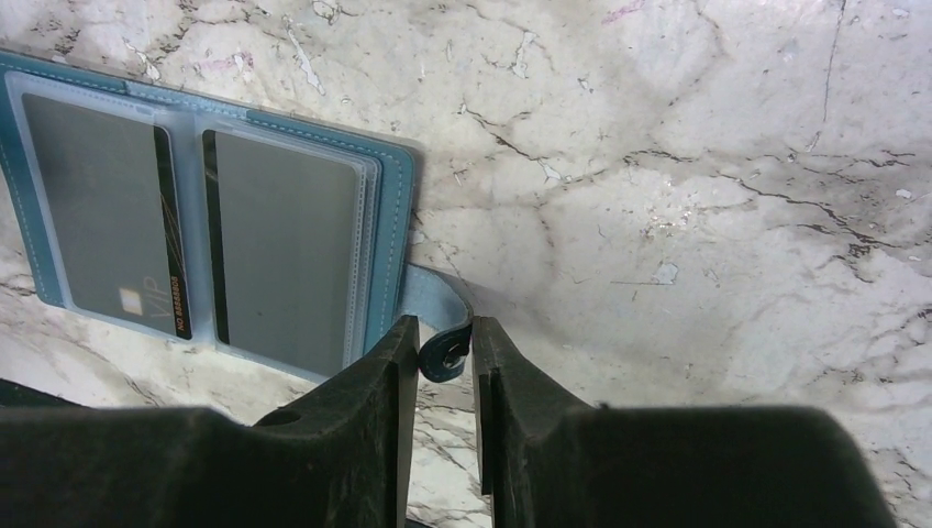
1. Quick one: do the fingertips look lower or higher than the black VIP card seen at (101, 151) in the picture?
The fingertips are lower in the picture.
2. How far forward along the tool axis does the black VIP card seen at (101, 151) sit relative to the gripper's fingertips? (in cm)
Estimated 5.0 centimeters.
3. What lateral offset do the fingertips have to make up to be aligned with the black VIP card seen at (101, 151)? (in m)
0.115 meters to the left.
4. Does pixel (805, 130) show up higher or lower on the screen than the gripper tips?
Pixel (805, 130) is higher in the 2D image.
